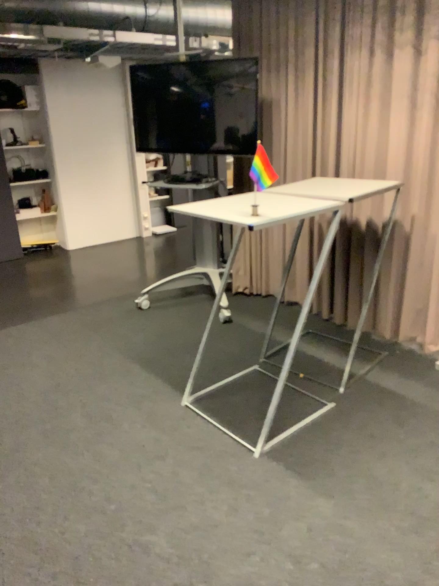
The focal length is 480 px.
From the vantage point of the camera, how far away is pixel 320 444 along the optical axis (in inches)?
90.3

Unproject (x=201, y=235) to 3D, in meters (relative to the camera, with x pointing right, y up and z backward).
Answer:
(-0.15, 0.44, -4.18)

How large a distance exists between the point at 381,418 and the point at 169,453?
1.08 meters

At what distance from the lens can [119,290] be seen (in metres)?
4.44

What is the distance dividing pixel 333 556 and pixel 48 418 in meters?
1.60

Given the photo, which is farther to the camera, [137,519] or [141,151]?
[141,151]

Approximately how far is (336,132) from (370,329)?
1336 mm

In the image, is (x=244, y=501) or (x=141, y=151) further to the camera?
(x=141, y=151)

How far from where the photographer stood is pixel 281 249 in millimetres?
3949

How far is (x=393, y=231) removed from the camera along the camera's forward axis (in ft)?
9.88

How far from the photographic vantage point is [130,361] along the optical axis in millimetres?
3174

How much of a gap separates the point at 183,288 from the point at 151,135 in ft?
4.44

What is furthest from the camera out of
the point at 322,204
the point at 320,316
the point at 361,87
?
the point at 320,316

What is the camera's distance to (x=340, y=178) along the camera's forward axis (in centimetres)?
318

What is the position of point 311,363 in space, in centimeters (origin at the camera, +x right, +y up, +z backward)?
(58, -48, -302)

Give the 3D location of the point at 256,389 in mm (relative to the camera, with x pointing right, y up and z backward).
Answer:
(218, -594, -2805)

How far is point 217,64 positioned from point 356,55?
1.01 m

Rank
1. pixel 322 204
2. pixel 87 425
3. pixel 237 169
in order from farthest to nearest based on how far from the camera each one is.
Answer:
pixel 237 169, pixel 87 425, pixel 322 204

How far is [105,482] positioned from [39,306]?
2.38 metres

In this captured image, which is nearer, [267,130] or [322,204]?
[322,204]

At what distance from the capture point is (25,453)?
7.63 feet

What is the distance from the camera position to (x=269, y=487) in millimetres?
2047

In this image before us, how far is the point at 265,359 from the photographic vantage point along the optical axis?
124 inches
